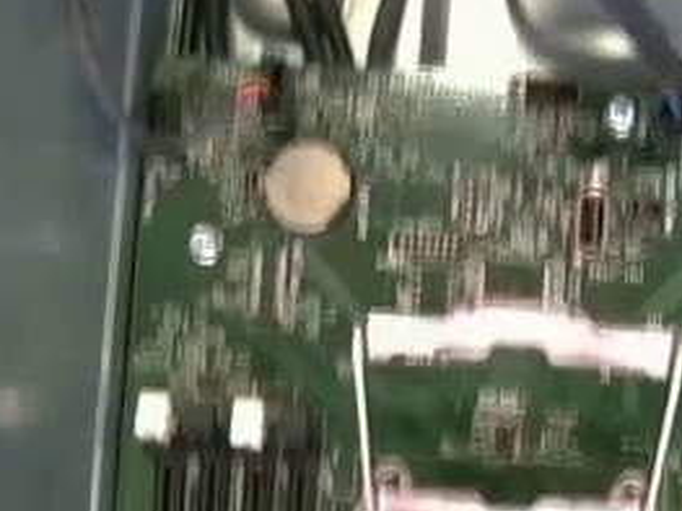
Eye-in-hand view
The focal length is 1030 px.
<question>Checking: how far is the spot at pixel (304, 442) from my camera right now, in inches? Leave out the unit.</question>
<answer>8.8</answer>
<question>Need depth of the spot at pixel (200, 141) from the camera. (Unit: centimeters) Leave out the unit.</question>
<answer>25.3</answer>
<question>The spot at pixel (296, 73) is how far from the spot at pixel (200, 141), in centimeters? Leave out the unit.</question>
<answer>2.8</answer>
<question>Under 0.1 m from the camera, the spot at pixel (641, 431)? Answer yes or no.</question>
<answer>No</answer>
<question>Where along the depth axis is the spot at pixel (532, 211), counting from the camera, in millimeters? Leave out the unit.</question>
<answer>238</answer>
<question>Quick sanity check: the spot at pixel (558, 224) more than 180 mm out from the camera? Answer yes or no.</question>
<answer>Yes</answer>
